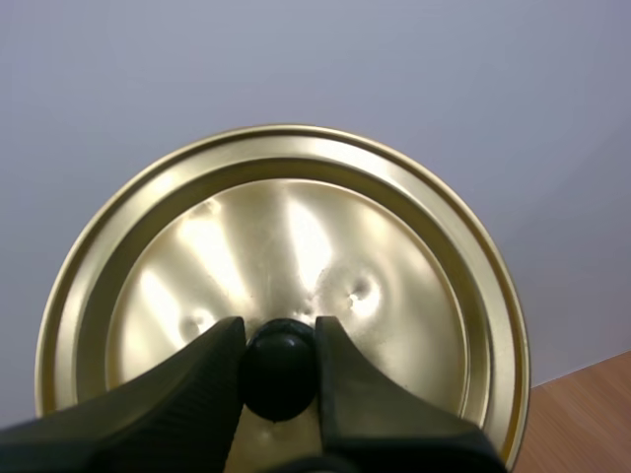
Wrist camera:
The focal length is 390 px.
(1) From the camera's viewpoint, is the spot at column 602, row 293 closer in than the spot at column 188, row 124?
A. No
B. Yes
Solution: A
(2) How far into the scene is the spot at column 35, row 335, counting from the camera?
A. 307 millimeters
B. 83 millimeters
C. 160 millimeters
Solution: A
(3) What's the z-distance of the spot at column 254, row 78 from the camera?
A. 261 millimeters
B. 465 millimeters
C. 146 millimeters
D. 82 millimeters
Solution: A
